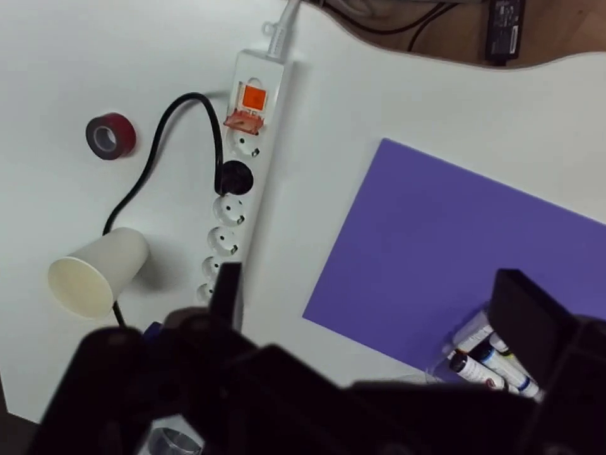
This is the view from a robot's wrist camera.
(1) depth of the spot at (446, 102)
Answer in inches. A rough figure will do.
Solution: 18 inches
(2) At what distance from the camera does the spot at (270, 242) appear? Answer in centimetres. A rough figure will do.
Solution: 56 centimetres
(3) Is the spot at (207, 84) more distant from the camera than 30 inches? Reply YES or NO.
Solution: NO
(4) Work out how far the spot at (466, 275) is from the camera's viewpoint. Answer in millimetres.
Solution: 522 millimetres
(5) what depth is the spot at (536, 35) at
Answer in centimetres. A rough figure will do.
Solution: 102 centimetres
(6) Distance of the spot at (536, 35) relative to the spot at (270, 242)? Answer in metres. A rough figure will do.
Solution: 0.83 metres
